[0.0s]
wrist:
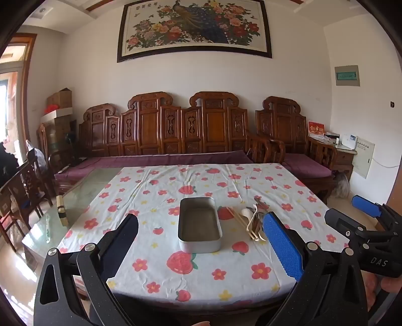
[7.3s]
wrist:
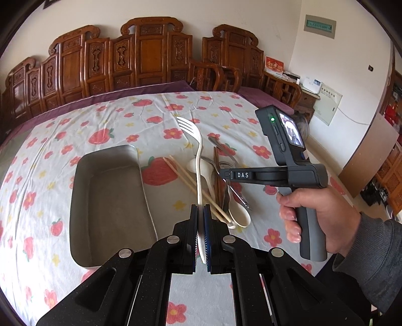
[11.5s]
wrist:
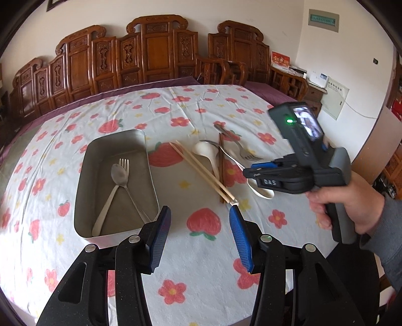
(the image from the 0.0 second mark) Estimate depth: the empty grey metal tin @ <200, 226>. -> Around 481 millimeters
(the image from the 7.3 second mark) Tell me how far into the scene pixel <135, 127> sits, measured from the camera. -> Around 408 millimeters
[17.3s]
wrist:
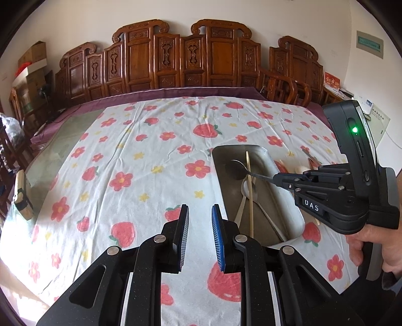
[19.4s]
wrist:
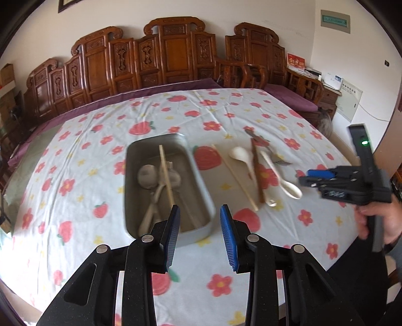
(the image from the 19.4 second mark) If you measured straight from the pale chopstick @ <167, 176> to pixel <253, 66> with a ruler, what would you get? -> Around 946 millimeters
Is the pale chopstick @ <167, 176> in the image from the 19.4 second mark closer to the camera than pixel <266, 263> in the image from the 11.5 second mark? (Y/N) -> N
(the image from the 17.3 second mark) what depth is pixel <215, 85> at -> Around 1203 millimeters
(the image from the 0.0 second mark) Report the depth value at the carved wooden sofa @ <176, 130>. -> Around 1578 millimeters
